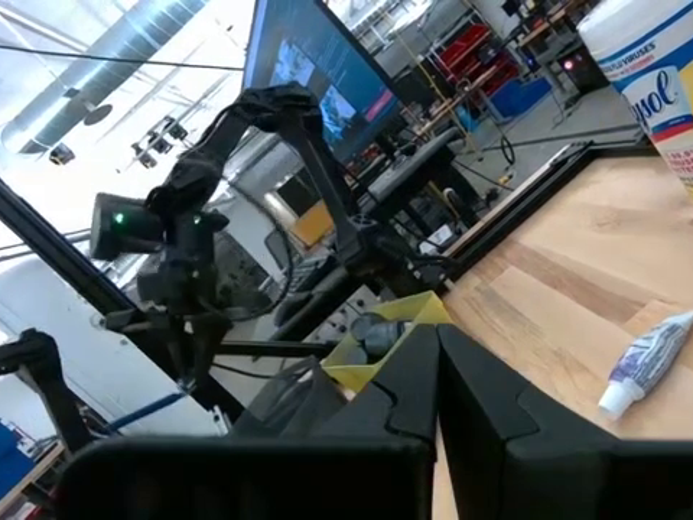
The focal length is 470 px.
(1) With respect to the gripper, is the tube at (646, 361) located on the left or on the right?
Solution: Right
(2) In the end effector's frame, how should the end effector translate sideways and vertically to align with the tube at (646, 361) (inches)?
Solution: Right 6.5 inches / down 4.8 inches
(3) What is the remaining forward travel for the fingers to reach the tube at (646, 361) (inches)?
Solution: About 7.2 inches
